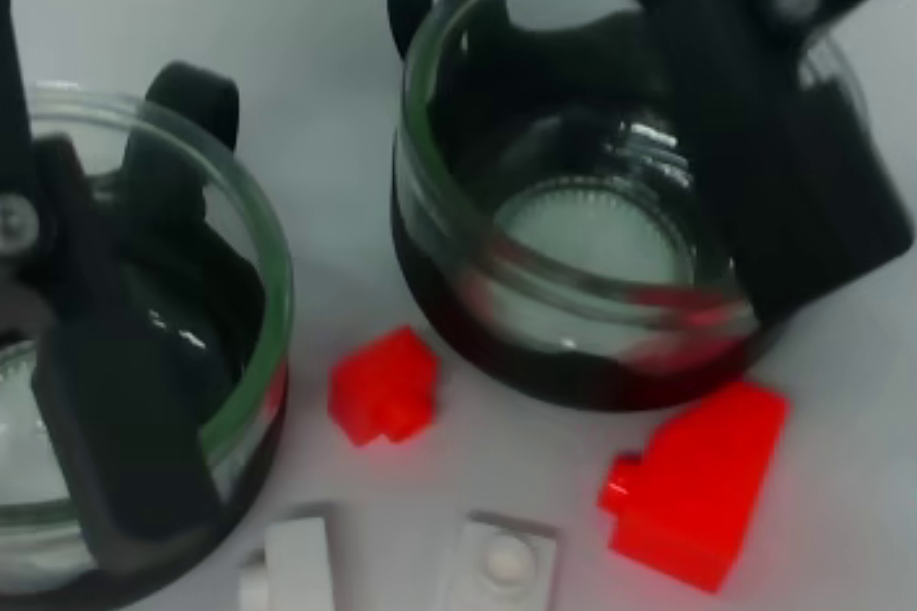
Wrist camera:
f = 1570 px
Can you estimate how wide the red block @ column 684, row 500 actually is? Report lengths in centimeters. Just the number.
1.8
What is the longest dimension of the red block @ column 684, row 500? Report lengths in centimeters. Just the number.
3.0
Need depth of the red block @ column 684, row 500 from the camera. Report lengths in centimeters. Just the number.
24.5
